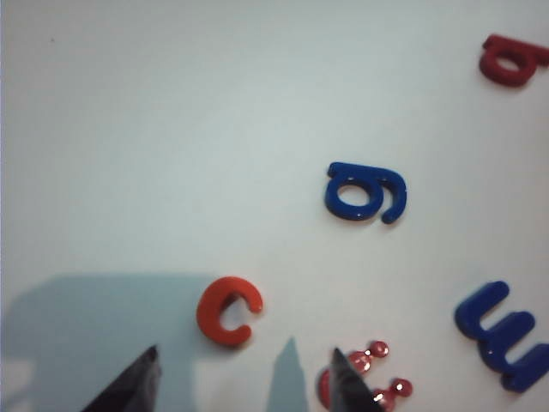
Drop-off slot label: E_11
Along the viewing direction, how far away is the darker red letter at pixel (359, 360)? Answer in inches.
5.4 inches.
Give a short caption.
Colorful letters on a white surface
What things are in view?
Blue and red letters, a shiny red object, gripper fingers
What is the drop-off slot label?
The drop-off slot label is E_11.
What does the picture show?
Red and blue letter shapes and a shiny red object lie on a pale surface, with dark, blurry gripper fingers at the bottom edge.
